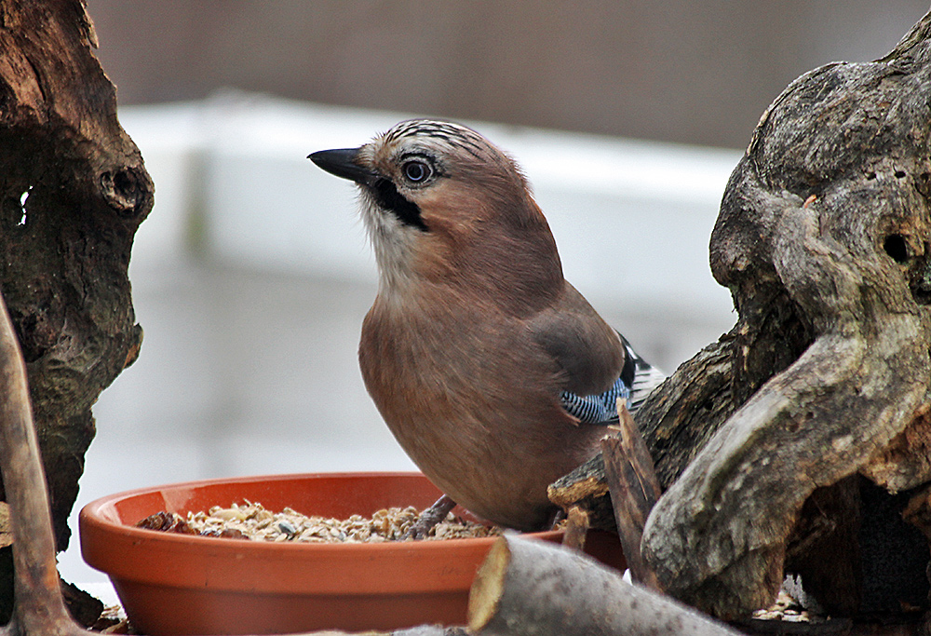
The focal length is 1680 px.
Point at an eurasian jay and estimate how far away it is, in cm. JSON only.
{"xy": [479, 324], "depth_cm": 69.3}
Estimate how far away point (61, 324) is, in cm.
67.2
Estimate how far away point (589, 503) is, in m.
0.640
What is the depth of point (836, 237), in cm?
58.7
